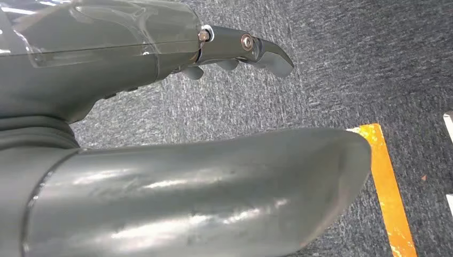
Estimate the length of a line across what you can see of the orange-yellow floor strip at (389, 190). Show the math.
True span ≈ 4.6 cm
Endpoints: (378, 194), (398, 188)
Span in the image = sqrt((398 - 378)^2 + (194 - 188)^2) = 21 px
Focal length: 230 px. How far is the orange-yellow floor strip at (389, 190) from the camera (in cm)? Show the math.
Distance from the camera = focal length * true span / span in the image = 230 * 4.6 / 21 = 50.4 cm
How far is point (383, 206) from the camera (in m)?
0.53
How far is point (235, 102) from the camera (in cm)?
73.4
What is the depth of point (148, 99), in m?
0.88
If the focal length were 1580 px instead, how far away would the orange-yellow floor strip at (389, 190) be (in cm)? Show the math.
Distance from the camera = focal length * true span / span in the image = 1580 * 4.6 / 21 = 346.1 cm
